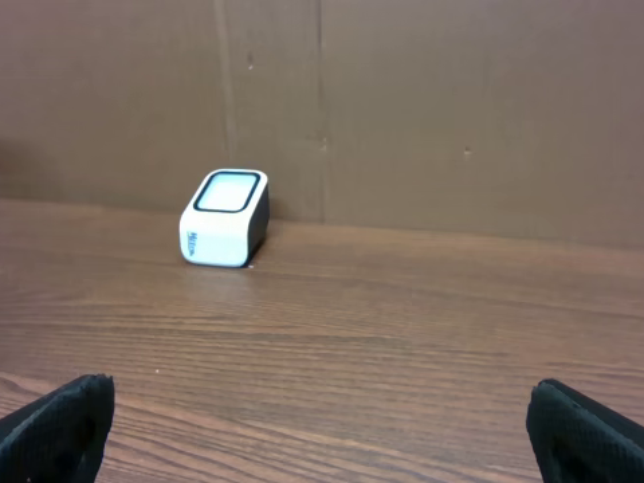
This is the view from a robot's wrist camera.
**Question:** Please say whether the white scanner lies to the right of the robot's hand. Format: JSON
**Answer:** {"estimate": false}

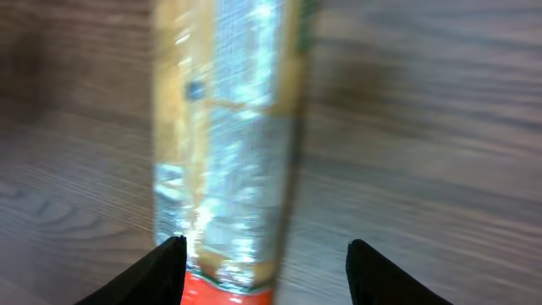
**Question:** Please say whether the packet lies to the right of the robot's hand. Format: JSON
**Answer:** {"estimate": false}

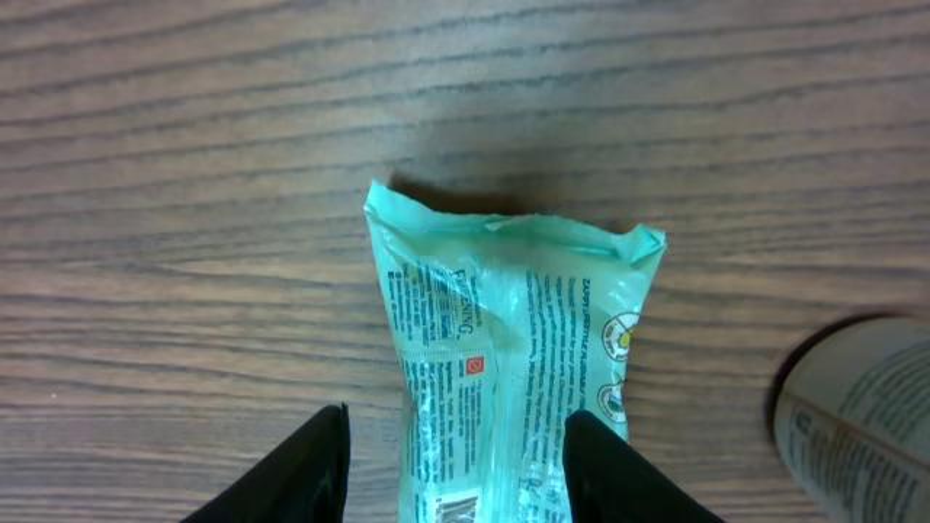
**Question:** Please say whether the round container at [858, 407] lies to the right of the robot's hand. Format: JSON
**Answer:** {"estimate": true}

